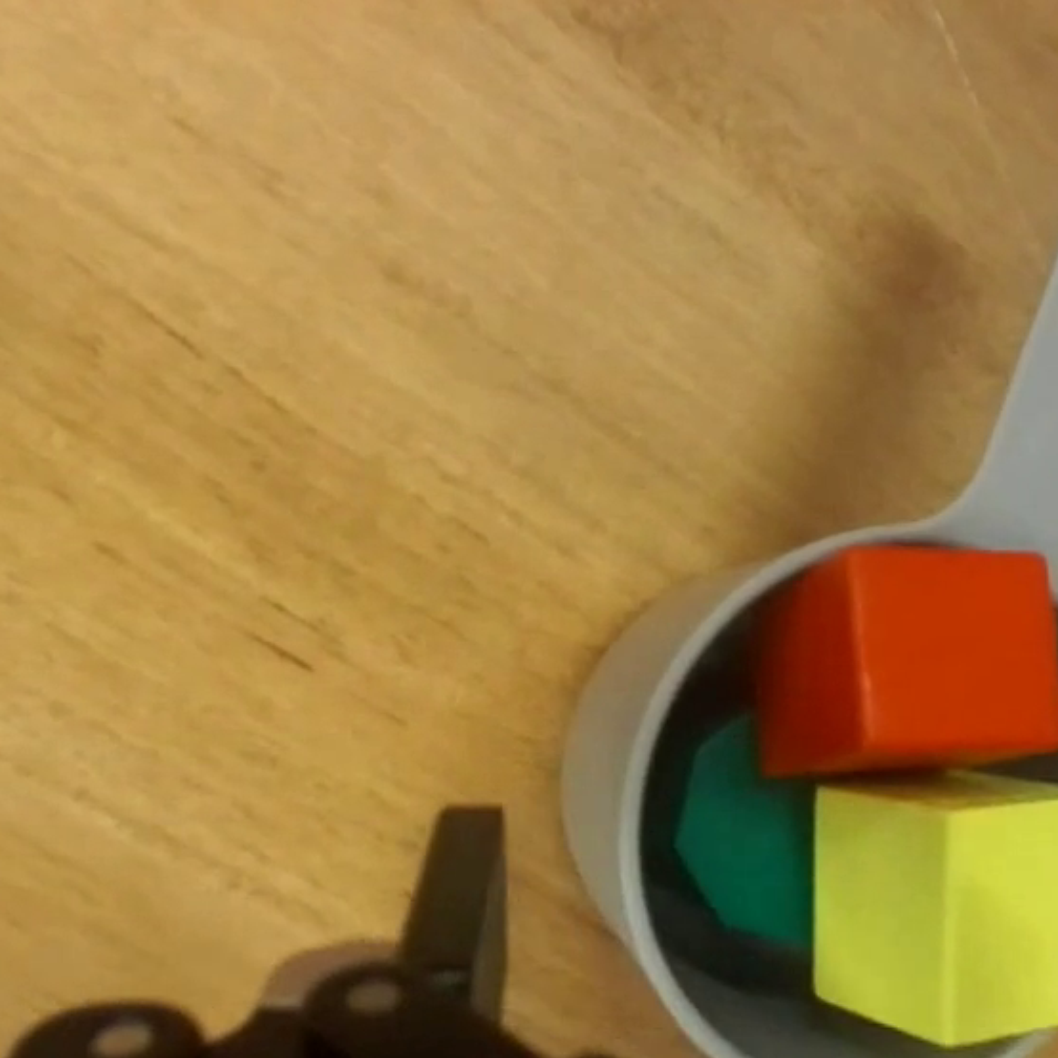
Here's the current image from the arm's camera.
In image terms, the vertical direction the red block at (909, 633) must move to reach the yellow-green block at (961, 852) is down.
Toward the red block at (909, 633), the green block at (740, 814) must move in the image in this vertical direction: up.
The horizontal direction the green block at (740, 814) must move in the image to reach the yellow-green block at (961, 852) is right.
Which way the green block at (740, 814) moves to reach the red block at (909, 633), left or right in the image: right.
